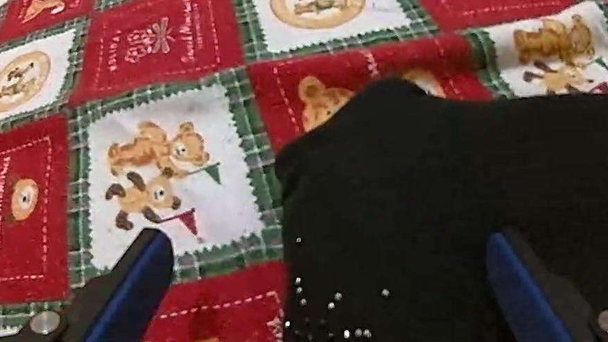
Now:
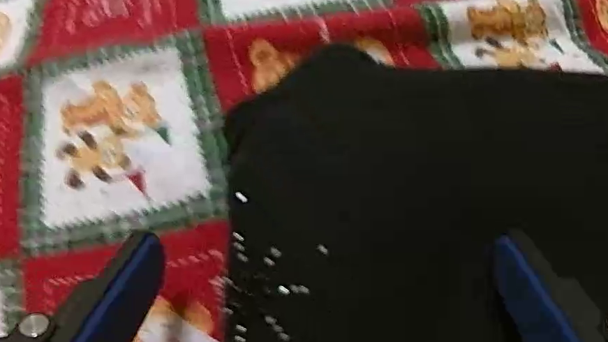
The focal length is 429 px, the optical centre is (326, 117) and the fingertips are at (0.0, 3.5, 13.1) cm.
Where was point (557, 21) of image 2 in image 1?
[602, 39]
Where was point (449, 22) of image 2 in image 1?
[496, 47]
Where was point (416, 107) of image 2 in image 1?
[470, 140]
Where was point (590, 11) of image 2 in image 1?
out of view
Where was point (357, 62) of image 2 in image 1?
[410, 94]
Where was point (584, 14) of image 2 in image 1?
out of view
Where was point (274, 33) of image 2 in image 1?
[320, 66]
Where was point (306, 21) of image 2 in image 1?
[352, 53]
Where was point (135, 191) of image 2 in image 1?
[187, 232]
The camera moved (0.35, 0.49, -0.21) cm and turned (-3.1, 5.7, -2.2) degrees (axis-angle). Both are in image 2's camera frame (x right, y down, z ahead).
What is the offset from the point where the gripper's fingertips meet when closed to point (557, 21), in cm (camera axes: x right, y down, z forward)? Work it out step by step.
Match in image 1: (602, 39)
Lens distortion: too large to triangulate
Depth by eye: about 20.0 cm
Right of the camera: about 12.3 cm
Down from the camera: about -5.1 cm
From the fingertips = (right, down, depth) - fingertips = (12.3, -5.1, 20.0) - (0.0, 3.5, 13.1) = (12.3, -8.6, 6.9) cm
Between the fingers? no
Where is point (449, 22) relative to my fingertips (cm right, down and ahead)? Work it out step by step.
Match in image 1: (496, 47)
Lens distortion: small
Corrected for the turn = (496, 47) rotated by (3.1, -5.7, 2.2) degrees = (453, 31)
Shift in y = 31 - 22 = 9 px, too small to triangulate
Depth by eye: about 18.9 cm
Right of the camera: about 5.7 cm
Down from the camera: about -4.4 cm
From the fingertips = (right, down, depth) - fingertips = (5.7, -4.4, 18.9) - (0.0, 3.5, 13.1) = (5.7, -7.9, 5.8) cm
Between the fingers? no
